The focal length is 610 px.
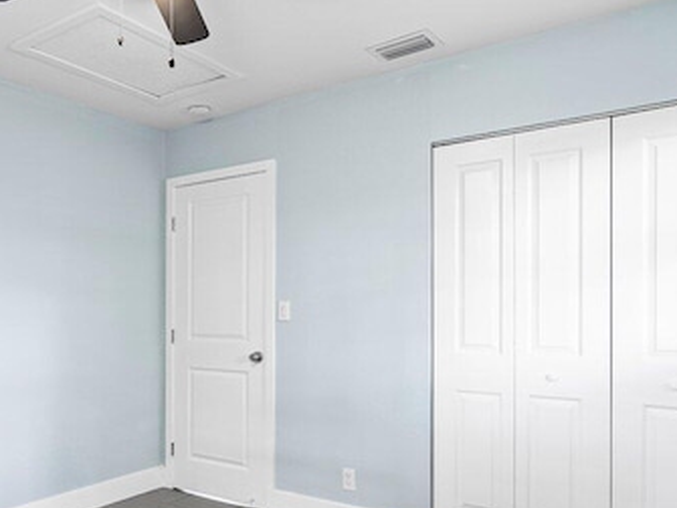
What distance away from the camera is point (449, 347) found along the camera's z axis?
10.9ft

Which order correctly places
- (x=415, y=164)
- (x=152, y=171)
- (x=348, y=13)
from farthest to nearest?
(x=152, y=171)
(x=415, y=164)
(x=348, y=13)

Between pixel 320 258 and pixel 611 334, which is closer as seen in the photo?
pixel 611 334

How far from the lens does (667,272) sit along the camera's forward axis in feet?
9.58

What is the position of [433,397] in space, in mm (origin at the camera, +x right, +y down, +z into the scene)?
(481, 770, 3327)

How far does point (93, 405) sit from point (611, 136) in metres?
3.18

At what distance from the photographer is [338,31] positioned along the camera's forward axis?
303 cm

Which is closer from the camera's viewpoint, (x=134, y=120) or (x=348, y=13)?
(x=348, y=13)

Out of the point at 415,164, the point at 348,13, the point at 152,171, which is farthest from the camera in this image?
the point at 152,171

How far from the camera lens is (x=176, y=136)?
14.3 feet

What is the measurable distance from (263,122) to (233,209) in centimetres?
58

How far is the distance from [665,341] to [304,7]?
2.11m

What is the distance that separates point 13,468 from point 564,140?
3.34m

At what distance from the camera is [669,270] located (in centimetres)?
292

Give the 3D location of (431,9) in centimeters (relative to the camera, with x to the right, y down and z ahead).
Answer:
(37, -104, 290)

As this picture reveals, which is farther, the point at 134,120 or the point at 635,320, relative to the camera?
the point at 134,120

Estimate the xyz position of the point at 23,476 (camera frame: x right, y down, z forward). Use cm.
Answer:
(-181, 128, 314)

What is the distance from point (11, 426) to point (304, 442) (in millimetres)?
1733

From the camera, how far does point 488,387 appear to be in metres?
3.22

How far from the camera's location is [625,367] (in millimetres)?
2954

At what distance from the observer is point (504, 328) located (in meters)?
3.22

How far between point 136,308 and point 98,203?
768mm

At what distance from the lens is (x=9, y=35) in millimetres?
2777
